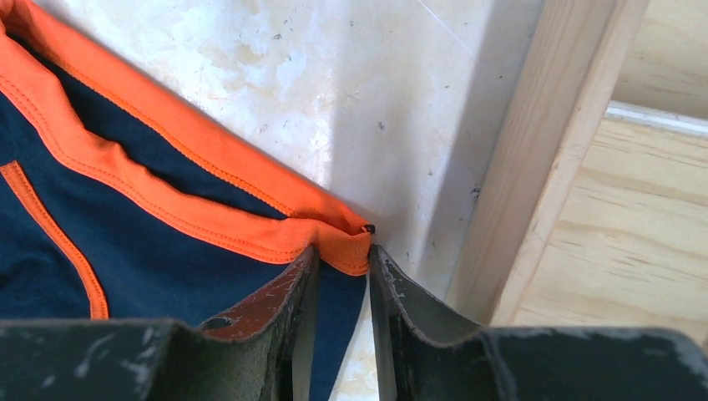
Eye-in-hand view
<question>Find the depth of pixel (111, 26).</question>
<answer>It's about 0.133 meters away.</answer>
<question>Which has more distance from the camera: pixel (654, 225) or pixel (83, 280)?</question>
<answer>Probably pixel (83, 280).</answer>
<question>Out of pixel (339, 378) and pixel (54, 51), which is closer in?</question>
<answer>Pretty sure it's pixel (54, 51).</answer>
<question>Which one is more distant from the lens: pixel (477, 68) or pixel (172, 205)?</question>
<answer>Pixel (172, 205) is deeper.</answer>
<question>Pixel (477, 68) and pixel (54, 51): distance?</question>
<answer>Close to 0.154 meters.</answer>
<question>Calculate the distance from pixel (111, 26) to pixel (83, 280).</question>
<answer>About 0.112 meters.</answer>
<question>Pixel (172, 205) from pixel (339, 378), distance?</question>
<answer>About 0.113 meters, straight-line.</answer>
